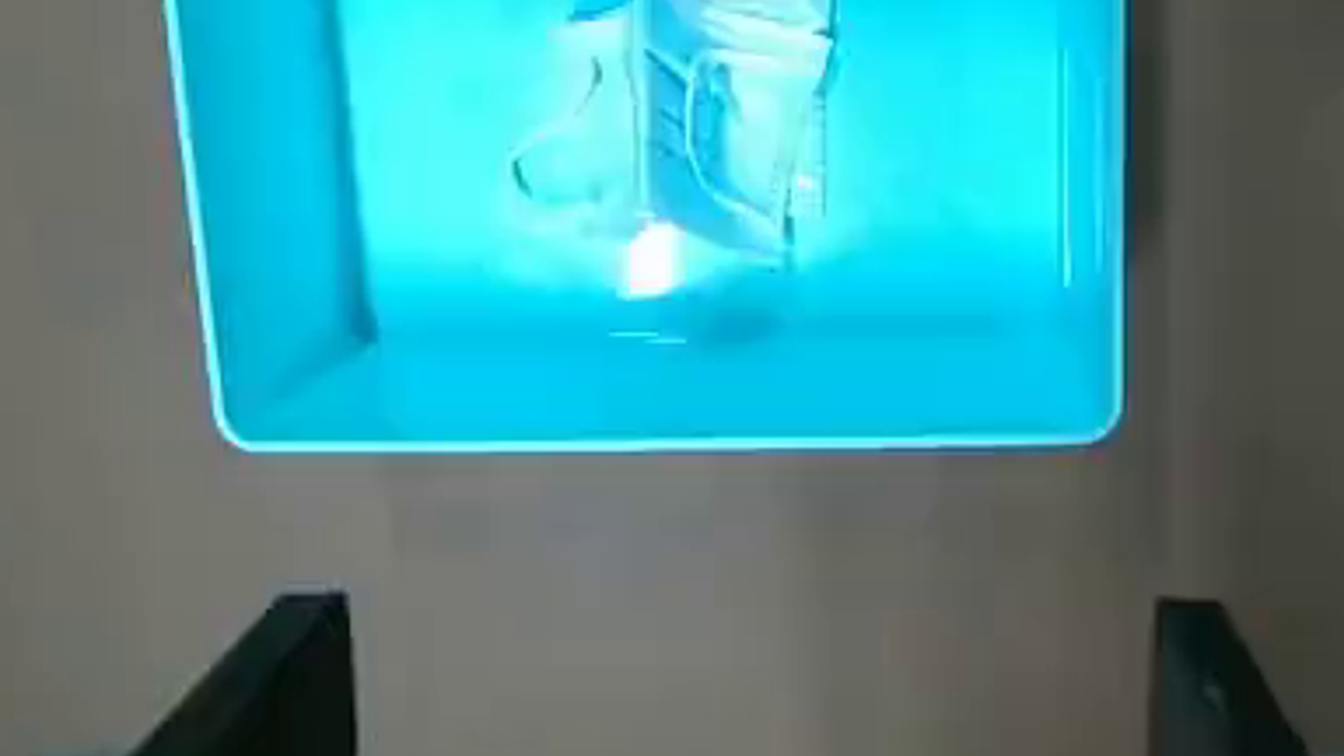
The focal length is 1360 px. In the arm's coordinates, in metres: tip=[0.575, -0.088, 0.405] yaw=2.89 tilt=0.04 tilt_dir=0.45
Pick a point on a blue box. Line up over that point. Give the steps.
Blue box: at (502, 215)
Going straight down, the gripper lands at: (859, 154)
Gap right in the image: about -0.149 m
Gap up in the image: about -0.026 m
Image right, in the arm's axes = (cos(yaw), sin(yaw)) = (cos(2.89), sin(2.89)) = (-0.969, 0.249)
Image up, in the arm's axes = (-sin(yaw), cos(yaw)) = (-0.249, -0.969)
Move = gap right * image right + gap up * image up = -0.149 * (-0.969, 0.249) + (-0.026) * (-0.249, -0.969) = (0.151, -0.012) m
Target = tip + move = (0.575, -0.088) + (0.151, -0.012) = (0.726, -0.100) m
Distance to move = sqrt(0.151^2 + (-0.012)^2) = 0.151 m
Lined up before the move (within 0.02 m)? 0.151 >= 0.02, so no
